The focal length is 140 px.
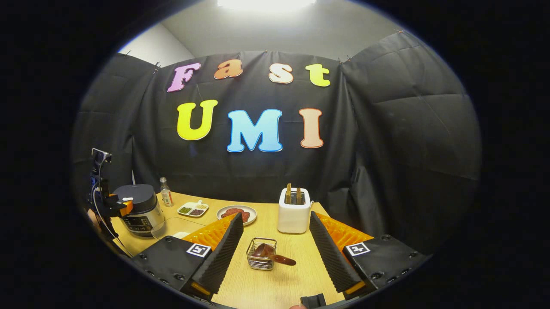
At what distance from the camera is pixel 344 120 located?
0.908 m

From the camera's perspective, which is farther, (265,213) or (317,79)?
(317,79)

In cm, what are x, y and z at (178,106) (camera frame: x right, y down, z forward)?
(-76.5, -45.0, 80.6)

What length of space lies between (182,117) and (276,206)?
96.5 cm

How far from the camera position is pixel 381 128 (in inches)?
24.44

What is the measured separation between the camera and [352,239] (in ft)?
0.248

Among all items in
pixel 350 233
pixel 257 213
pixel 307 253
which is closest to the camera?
pixel 350 233

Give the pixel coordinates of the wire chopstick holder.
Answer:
(260, 260)

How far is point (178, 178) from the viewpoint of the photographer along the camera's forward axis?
2.745 feet

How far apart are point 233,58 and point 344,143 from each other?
1.226 m

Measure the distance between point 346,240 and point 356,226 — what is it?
857mm

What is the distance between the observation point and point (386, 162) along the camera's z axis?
585 millimetres

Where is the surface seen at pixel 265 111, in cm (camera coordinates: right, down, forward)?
(-7.1, -34.8, 88.3)

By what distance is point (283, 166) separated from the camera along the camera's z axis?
0.918m

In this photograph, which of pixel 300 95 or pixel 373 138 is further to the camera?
pixel 300 95

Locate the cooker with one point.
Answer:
[137,208]

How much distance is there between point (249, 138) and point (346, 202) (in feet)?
2.760

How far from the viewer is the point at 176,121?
2.654ft

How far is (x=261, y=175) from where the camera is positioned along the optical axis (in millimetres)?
906
